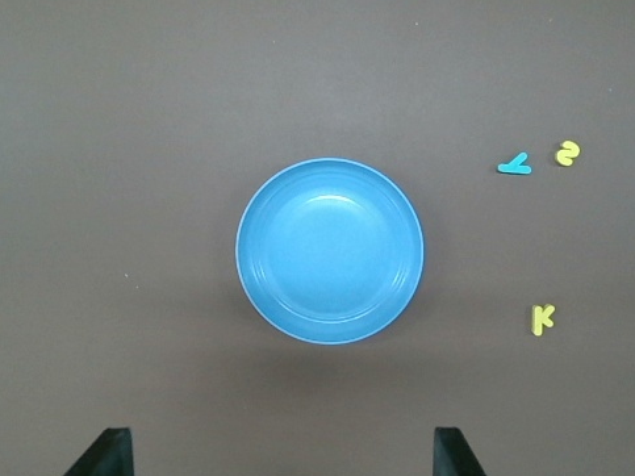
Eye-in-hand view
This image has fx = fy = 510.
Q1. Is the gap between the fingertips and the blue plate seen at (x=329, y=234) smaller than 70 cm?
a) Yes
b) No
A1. a

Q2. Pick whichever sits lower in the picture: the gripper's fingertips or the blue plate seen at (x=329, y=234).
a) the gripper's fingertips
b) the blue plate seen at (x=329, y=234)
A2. a

